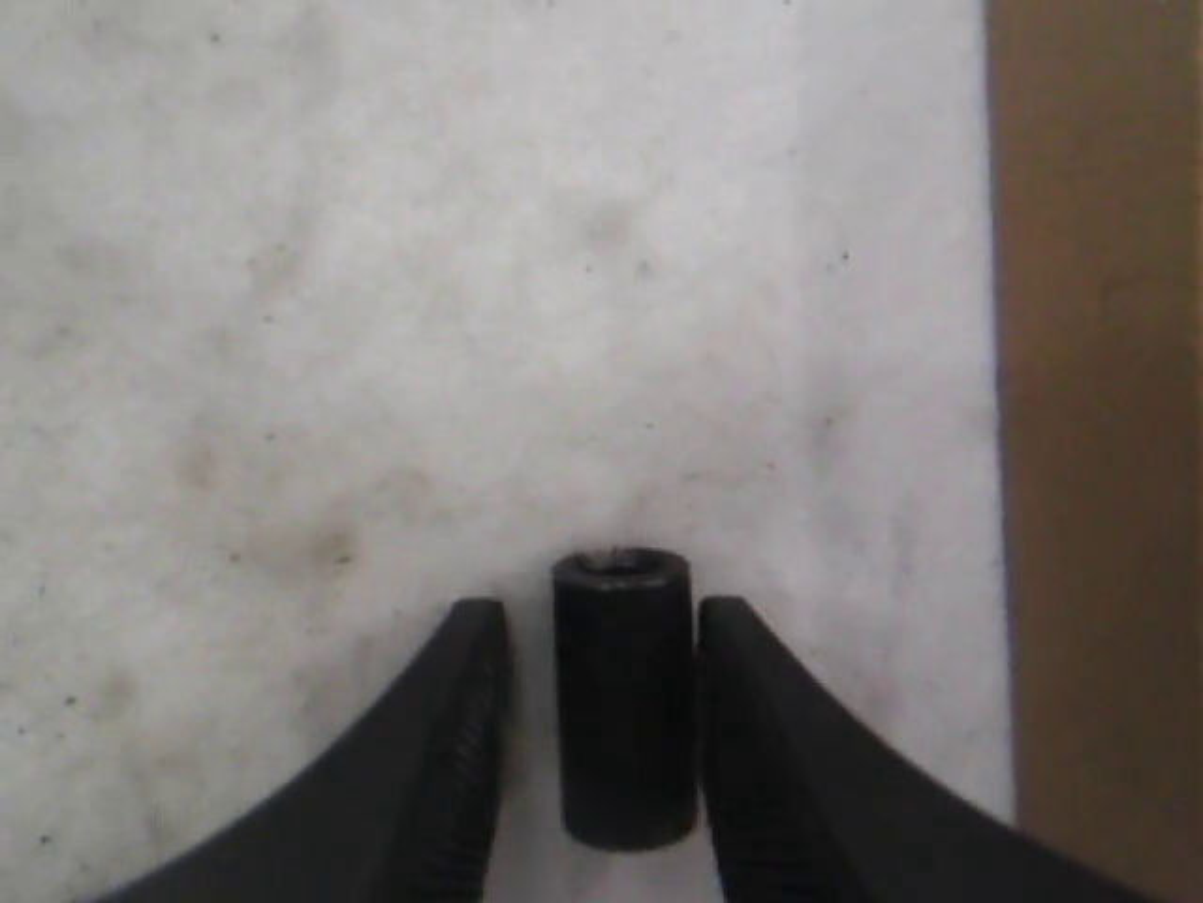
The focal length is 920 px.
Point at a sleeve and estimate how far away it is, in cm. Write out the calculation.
Location: (624, 697)
Opposite edges: (619, 548), (635, 850)
Size in pixels = √((635 - 619)² + (850 - 548)²) = 302 px
Real size ≈ 3.6 cm
Depth = focal length × real size / size in pixels = 920 × 3.6 / 302 = 11.0 cm
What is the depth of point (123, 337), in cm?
11.2
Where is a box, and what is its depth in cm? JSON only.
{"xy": [1100, 377], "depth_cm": 11.1}
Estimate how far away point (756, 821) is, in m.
0.089
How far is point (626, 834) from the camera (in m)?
0.109
